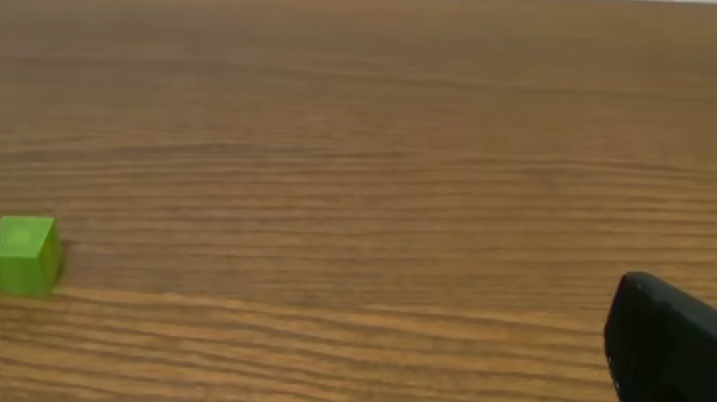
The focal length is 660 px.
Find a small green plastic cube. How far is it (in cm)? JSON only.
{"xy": [21, 251], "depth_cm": 29.9}
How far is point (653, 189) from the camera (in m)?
0.390
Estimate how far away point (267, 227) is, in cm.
35.6
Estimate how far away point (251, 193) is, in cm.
37.9
